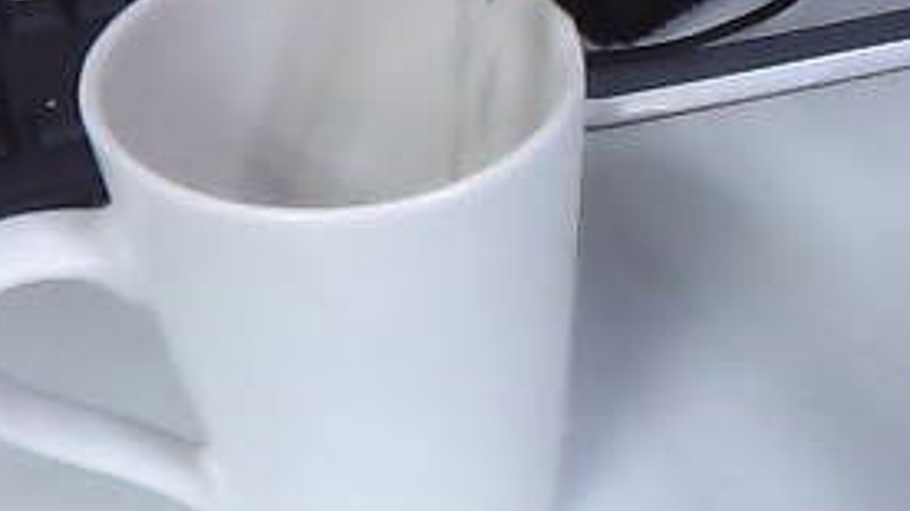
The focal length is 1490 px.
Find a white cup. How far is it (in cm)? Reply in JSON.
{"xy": [347, 248], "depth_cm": 23.6}
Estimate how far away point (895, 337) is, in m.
0.390
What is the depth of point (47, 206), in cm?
40.5
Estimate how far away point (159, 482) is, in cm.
30.8
